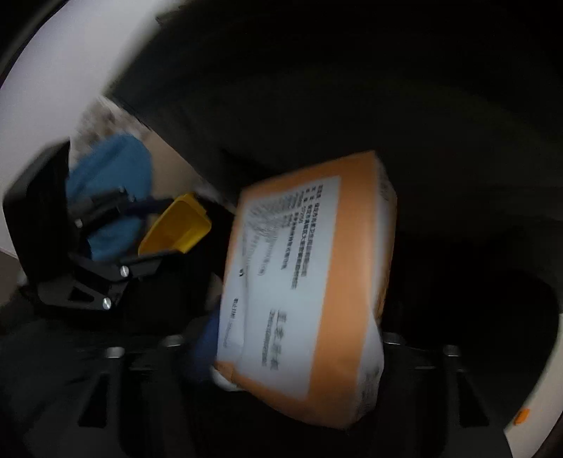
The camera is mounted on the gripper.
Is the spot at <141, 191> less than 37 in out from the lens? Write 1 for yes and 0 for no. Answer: 1
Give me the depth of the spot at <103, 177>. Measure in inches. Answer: The depth is 23.1 in.
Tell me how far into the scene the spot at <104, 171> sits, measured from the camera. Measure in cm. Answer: Roughly 59.5 cm from the viewpoint.
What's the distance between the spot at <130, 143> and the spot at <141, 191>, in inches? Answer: Close to 11.3 in.
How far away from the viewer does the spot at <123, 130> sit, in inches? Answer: That's 32.5 in.
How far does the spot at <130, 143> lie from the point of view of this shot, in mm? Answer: Roughly 663 mm.
